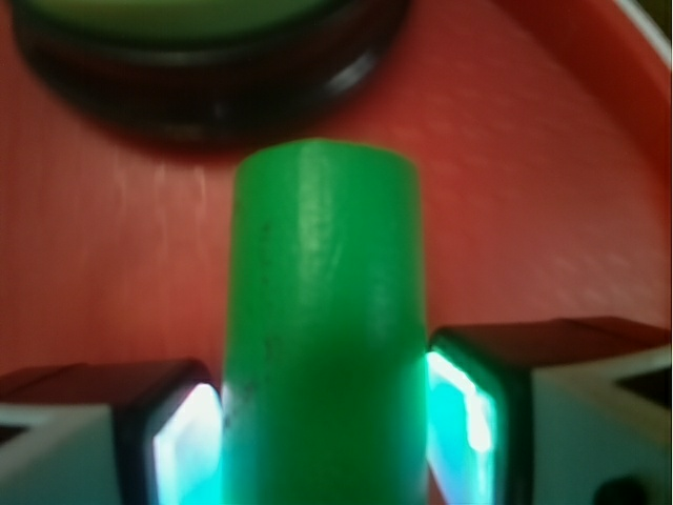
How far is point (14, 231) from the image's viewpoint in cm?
9.3

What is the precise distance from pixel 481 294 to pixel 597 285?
0.125 ft

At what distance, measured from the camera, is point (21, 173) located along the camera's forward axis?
0.311 ft

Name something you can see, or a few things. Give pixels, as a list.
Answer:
- green cylinder [323, 327]

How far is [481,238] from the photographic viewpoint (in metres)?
0.099

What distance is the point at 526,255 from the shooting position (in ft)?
0.326

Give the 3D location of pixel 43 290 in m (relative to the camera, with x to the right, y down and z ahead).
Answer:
(-0.078, 0.009, 0.092)

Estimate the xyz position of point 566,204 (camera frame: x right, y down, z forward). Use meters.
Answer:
(0.075, -0.016, 0.101)

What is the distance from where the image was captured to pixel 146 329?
0.093 metres

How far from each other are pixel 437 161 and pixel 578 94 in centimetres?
5.5

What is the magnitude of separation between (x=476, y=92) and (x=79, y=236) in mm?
125

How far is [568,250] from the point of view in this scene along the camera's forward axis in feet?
0.328

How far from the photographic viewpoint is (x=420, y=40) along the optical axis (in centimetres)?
10.4

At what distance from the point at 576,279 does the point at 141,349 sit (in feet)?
0.415

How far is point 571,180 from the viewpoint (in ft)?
0.334
